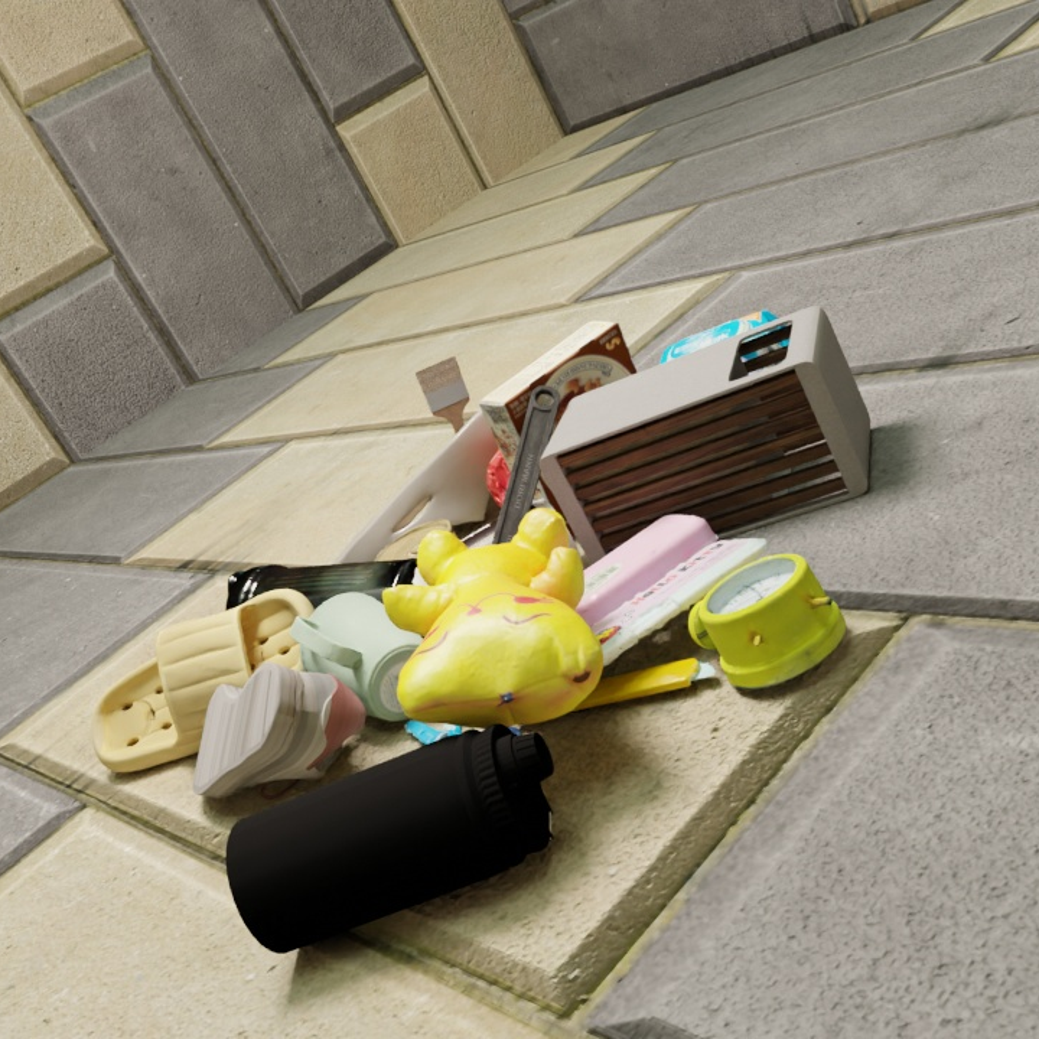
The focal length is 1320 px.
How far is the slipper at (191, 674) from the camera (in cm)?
114.1
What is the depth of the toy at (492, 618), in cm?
86.5
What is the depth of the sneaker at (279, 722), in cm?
101.5
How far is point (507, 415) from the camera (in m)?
1.161
